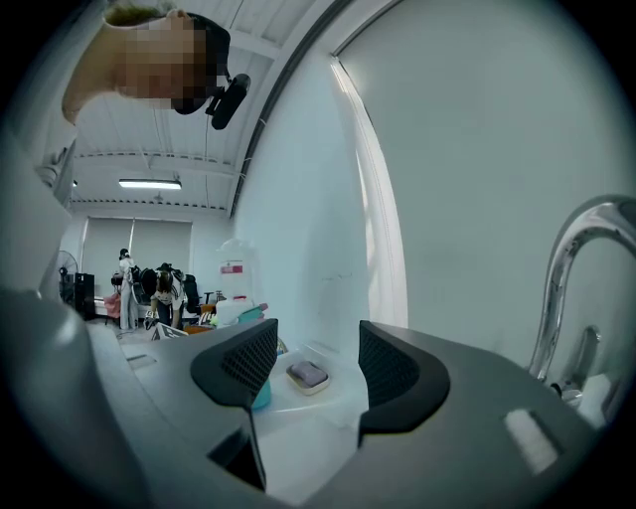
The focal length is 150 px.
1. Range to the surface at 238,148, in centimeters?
Around 188 cm
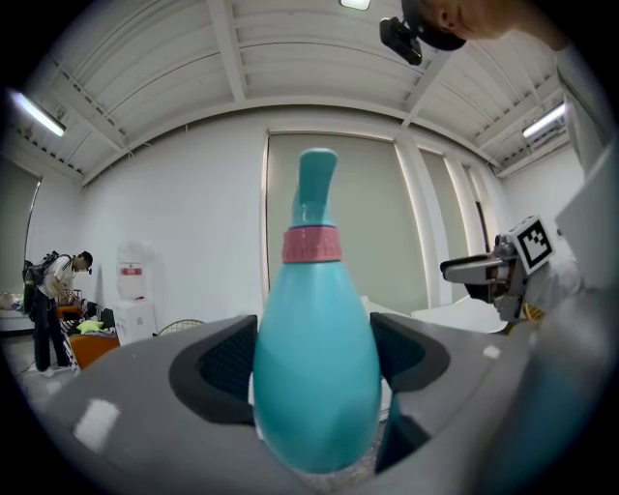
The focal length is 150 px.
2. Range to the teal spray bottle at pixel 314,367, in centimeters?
Around 5 cm
